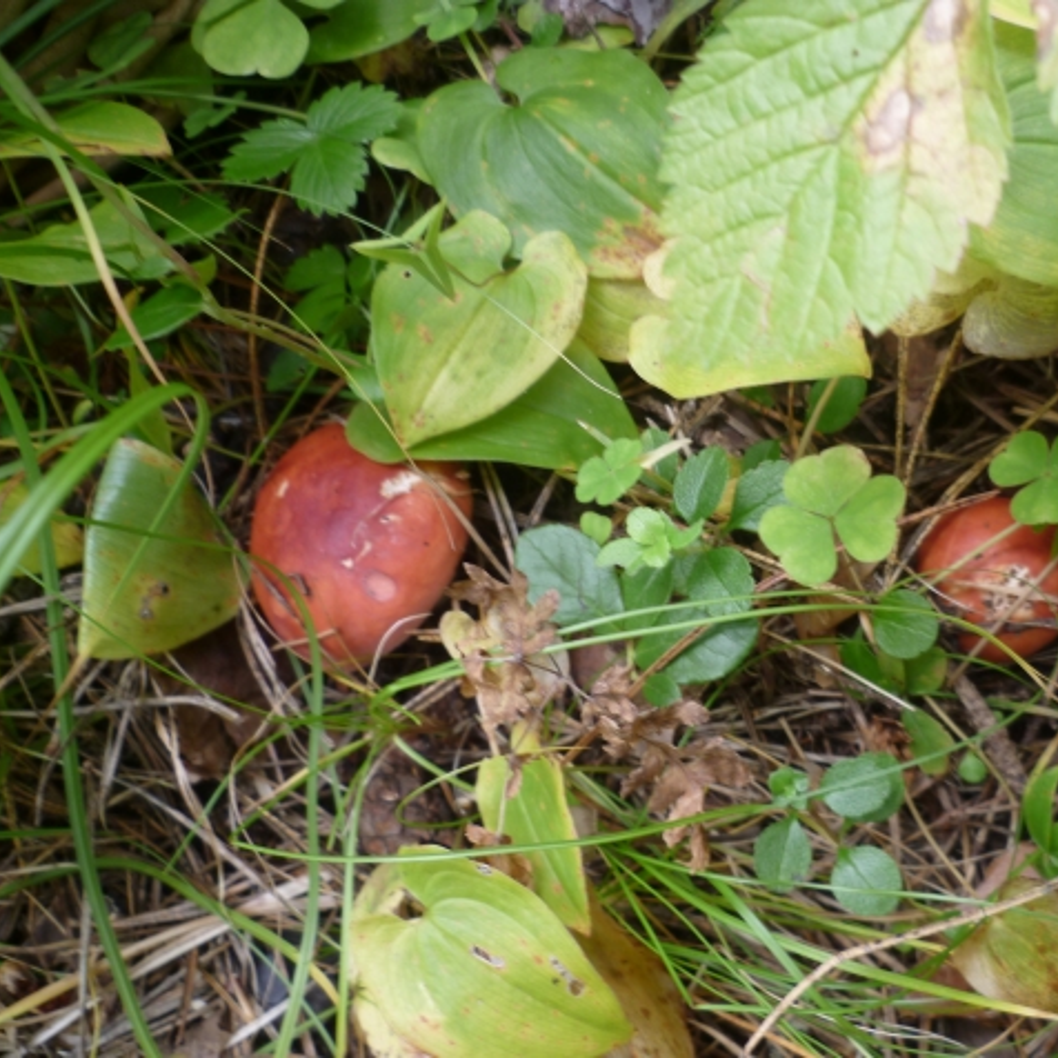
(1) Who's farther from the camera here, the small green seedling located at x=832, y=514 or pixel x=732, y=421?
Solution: Pixel x=732, y=421.
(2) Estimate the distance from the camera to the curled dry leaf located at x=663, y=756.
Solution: 28.4 centimeters.
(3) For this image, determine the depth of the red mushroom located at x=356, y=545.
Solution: 29.9 centimeters.
